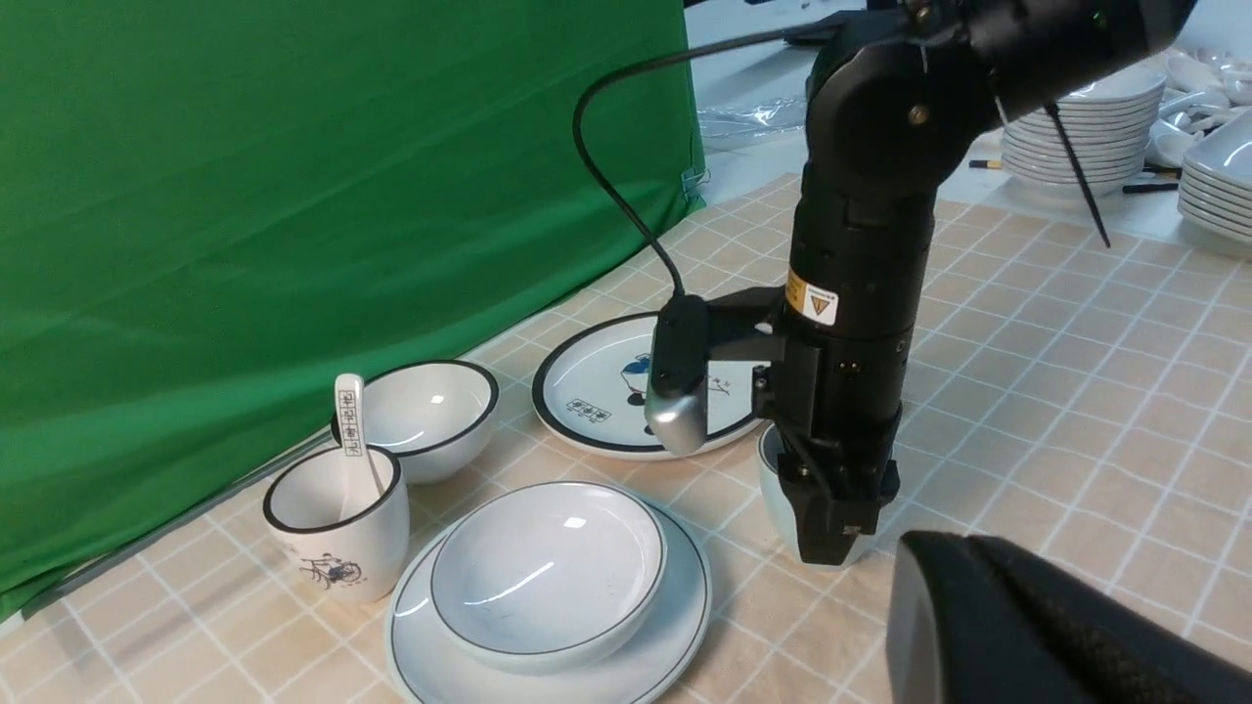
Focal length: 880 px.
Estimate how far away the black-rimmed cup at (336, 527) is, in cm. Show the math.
True size ≈ 8.8 cm
Edges: (334, 448), (338, 599)
Size in the image = √((338 − 334)² + (599 − 448)²) = 151 px
Depth = focal length × true size / size in the image = 880 × 8.8 / 151 = 51.3 cm
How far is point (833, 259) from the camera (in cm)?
37.0
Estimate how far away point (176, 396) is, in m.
0.60
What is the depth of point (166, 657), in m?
0.51
